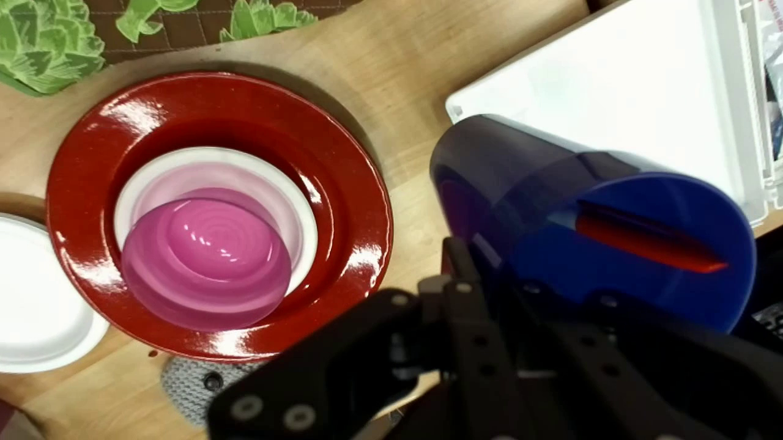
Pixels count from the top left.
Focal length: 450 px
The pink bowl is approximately 0.12m in width.
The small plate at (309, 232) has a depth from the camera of 0.36m.
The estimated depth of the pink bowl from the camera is 0.37m.
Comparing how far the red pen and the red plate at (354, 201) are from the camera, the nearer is the red pen.
